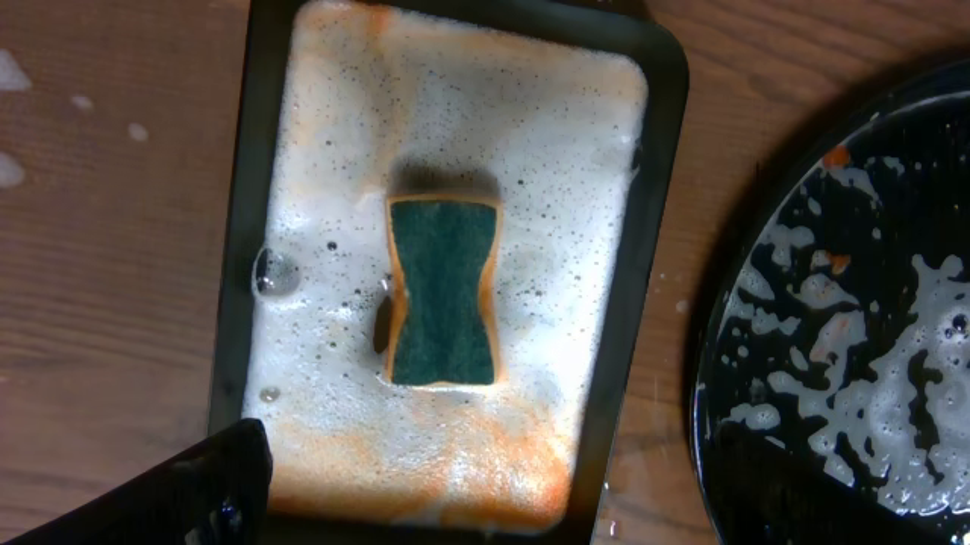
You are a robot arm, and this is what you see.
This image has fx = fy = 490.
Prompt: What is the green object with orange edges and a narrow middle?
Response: It is a kitchen sponge with a green scrubbing side.

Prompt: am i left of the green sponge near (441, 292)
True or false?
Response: false

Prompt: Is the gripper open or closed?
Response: It is open.

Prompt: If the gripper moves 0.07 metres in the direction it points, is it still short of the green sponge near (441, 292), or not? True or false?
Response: true

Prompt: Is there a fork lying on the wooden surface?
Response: No, there isn't.

